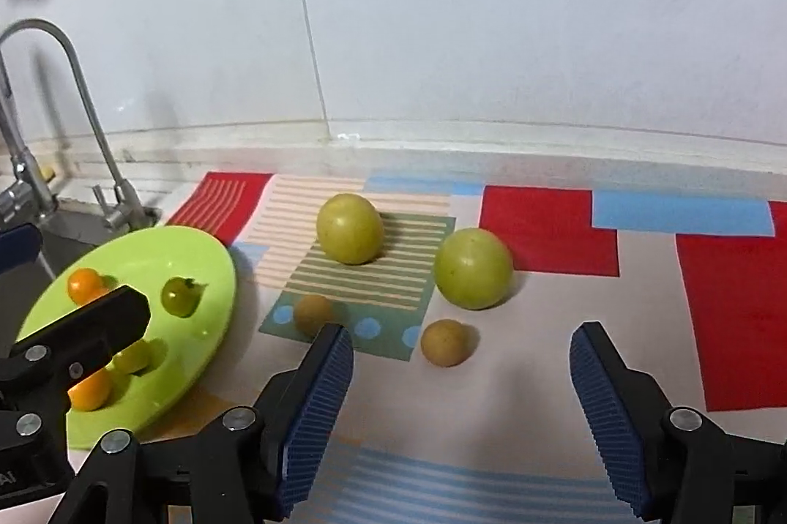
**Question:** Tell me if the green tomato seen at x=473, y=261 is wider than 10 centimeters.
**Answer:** Nope.

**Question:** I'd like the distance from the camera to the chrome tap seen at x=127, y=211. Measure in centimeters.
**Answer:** 37.3 centimeters.

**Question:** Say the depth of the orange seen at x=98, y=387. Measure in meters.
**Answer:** 0.195 meters.

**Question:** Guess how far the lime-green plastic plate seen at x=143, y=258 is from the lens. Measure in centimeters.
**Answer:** 31.6 centimeters.

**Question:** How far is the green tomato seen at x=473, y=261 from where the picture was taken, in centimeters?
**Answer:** 26.1 centimeters.

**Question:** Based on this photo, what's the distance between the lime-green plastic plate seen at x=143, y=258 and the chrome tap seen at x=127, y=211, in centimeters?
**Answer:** 10.0 centimeters.

